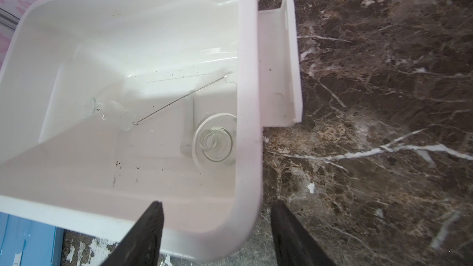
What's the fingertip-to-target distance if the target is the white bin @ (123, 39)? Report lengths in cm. 29 cm
